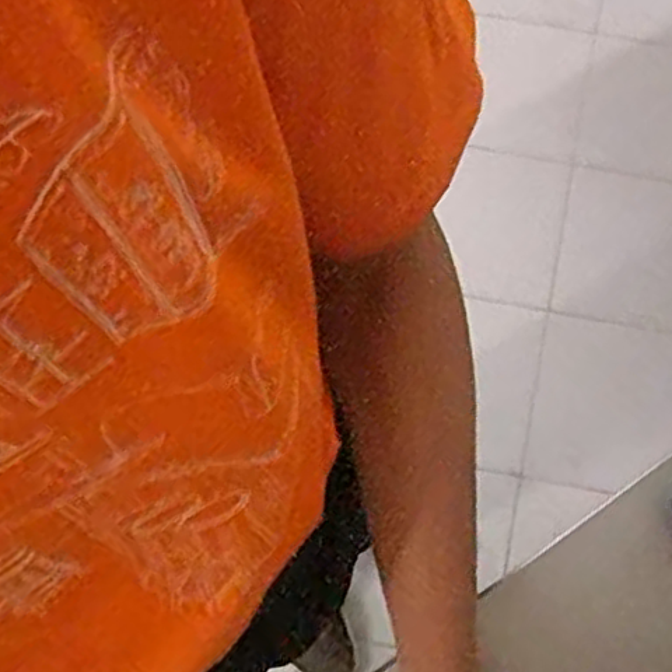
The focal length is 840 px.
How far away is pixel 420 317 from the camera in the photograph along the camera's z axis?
42.3 centimetres

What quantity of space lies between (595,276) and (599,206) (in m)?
0.135

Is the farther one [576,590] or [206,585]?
[576,590]

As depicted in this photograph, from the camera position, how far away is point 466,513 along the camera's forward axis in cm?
44.6

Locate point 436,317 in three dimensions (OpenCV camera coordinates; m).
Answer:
(0.052, -0.010, 0.424)

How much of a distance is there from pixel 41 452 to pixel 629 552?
463 millimetres

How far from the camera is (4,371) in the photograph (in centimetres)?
26.4

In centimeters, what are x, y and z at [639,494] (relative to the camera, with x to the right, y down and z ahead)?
(23.4, 12.3, 62.4)

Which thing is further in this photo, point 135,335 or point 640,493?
point 640,493

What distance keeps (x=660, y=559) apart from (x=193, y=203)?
493 millimetres

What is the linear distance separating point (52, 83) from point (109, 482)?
0.157 meters

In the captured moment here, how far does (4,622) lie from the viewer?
0.345m

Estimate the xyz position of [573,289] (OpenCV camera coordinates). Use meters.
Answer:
(0.448, -0.089, 1.530)

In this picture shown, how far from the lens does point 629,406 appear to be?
145.7 cm

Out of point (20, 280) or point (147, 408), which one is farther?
point (147, 408)

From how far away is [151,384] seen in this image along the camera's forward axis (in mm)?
297

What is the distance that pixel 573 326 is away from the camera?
1.487 m

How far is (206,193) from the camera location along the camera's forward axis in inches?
10.24

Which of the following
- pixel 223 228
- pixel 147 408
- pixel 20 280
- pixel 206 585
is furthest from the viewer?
pixel 206 585

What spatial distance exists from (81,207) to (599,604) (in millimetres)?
508

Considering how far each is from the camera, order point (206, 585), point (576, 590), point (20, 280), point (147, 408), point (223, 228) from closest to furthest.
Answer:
point (20, 280) < point (223, 228) < point (147, 408) < point (206, 585) < point (576, 590)

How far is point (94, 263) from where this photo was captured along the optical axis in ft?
0.835

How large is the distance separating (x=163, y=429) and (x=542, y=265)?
4.362ft
